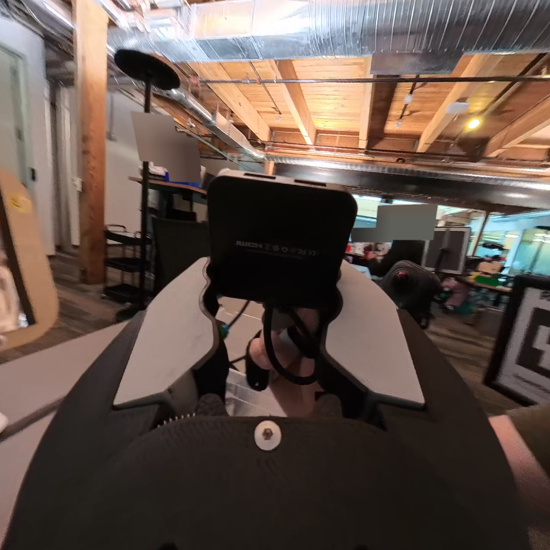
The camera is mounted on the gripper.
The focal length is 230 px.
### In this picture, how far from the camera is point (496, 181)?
461.6 centimeters

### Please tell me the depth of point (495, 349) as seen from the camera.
61.7 centimeters

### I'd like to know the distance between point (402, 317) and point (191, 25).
328.1 centimeters

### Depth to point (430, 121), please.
451.7 centimeters

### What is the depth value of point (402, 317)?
8.5 centimeters

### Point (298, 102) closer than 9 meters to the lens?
yes

